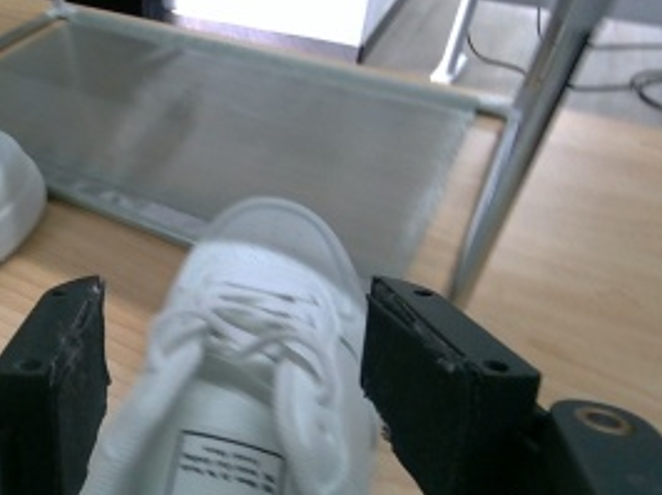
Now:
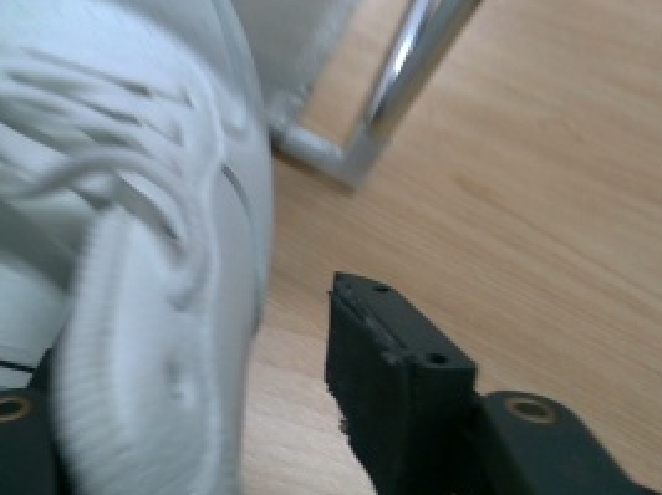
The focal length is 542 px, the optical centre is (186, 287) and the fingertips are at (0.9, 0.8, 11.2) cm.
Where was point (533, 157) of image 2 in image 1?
[596, 321]
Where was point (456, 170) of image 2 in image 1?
[527, 334]
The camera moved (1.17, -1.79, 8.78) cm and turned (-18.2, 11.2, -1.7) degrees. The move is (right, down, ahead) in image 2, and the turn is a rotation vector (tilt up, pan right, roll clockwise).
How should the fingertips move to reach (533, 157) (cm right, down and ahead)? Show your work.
Same point in image 1: (596, 321)
Lens distortion: small
Corrected for the turn = (596, 321) rotated by (18.2, -11.2, 1.7) degrees = (458, 161)
Parallax in x = 458 - 533 = -75 px
Pixels from centre = 458 - 186 = 272 px
Depth = (focal length * move right - pixels from centre * move ahead) / parallax = (542 * 1.17 - 272 * 8.78) / (-75) = (634.14 - 2388.16) / (-75) = -1754.02 / (-75) = 23.4 cm
Right of the camera: about 15.1 cm
Down from the camera: about -5.7 cm
Offset = (right, down, depth) - fingertips = (15.1, -5.7, 23.4) - (0.9, 0.8, 11.2) = (14.2, -6.5, 12.2) cm
Between the fingers? no
